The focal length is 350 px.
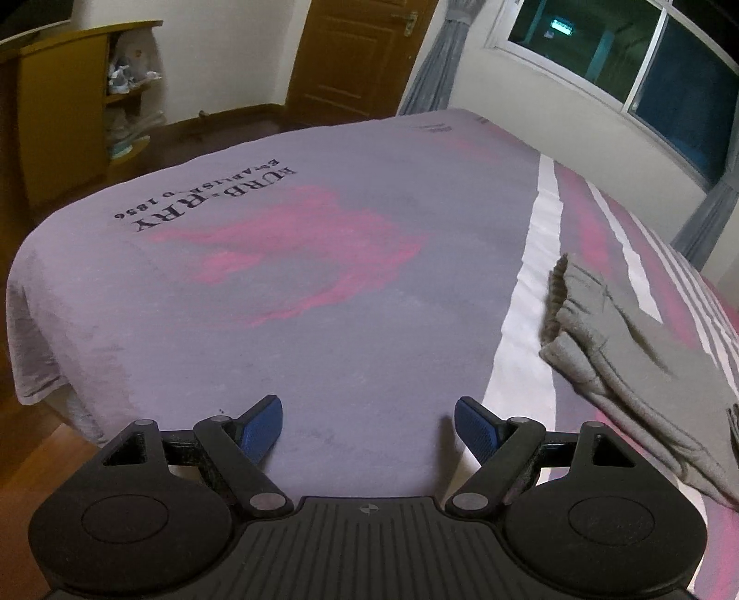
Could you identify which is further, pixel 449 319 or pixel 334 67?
pixel 334 67

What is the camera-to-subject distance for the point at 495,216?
0.332 metres

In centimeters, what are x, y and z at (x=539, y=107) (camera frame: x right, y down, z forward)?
(88.3, -109.6, 134.1)

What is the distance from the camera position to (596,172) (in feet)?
4.596

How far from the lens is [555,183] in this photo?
1.991 feet

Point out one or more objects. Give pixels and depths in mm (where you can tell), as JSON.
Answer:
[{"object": "brown wooden door", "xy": [355, 51], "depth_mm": 1427}, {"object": "pale wall", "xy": [230, 56], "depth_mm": 1227}, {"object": "white-framed window", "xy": [646, 60]}, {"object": "floor", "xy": [41, 443]}, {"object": "wide bed", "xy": [323, 286]}, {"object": "grey sheet", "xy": [369, 323]}]

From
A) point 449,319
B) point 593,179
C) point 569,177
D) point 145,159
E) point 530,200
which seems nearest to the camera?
point 449,319

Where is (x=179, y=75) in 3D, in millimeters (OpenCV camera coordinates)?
(-848, -1110, 1075)

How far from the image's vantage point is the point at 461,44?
47.47 inches

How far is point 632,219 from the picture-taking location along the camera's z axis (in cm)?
81.8

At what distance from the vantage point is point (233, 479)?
0.068m

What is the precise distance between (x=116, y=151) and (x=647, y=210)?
263.4 centimetres

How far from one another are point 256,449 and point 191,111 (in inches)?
71.17

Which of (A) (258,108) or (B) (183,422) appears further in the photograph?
(A) (258,108)

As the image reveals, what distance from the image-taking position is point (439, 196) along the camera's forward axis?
1.061ft

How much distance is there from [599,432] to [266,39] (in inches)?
81.65

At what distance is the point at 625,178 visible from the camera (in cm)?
134.1

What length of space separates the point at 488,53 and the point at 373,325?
183.4 centimetres
